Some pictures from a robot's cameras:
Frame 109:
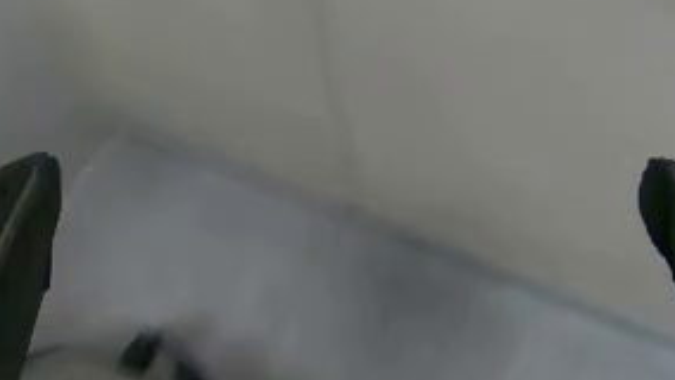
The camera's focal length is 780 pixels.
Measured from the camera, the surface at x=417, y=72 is 61 centimetres away.
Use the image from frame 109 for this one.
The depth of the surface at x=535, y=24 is 51 centimetres.
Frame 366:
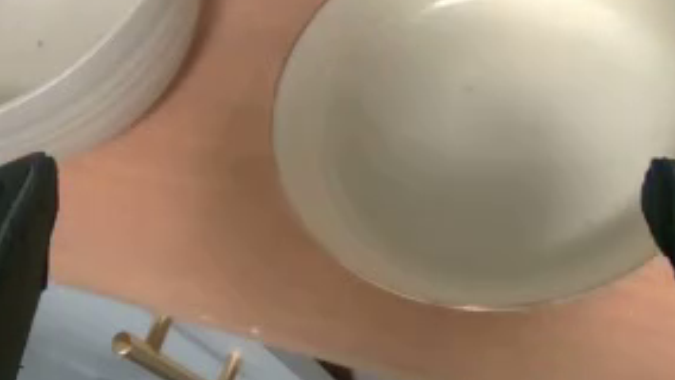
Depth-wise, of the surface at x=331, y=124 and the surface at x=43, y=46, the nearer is the surface at x=331, y=124.
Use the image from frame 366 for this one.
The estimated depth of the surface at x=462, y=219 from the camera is 28 centimetres.
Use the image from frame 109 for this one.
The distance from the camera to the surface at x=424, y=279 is 90 centimetres.
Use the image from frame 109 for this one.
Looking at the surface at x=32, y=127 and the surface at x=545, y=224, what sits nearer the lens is the surface at x=545, y=224.
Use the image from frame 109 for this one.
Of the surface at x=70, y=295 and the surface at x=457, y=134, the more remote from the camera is the surface at x=70, y=295.
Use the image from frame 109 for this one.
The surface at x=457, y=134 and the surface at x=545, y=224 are 11 centimetres apart.
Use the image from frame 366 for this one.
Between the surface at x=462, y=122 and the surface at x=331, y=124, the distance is 5 centimetres.
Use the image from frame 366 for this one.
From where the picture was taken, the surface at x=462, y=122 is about 30 centimetres away.
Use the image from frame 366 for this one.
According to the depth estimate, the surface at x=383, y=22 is 34 centimetres from the camera.
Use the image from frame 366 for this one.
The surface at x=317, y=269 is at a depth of 30 centimetres.
